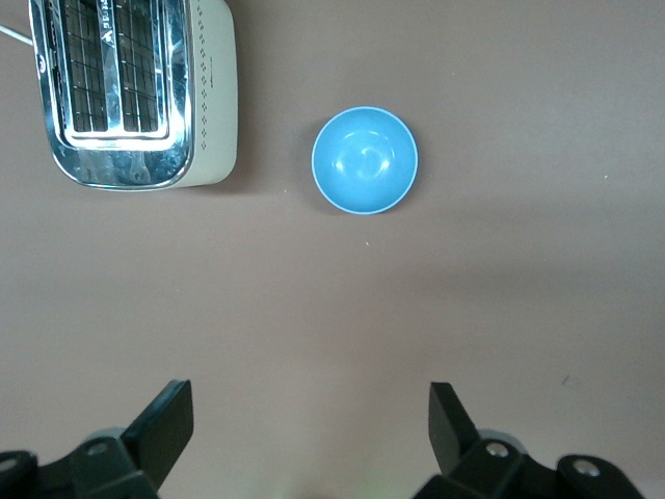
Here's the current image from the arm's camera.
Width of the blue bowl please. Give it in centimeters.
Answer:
My estimate is 13.9 centimetres.
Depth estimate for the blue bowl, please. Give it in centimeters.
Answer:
The blue bowl sits about 54.9 centimetres away.
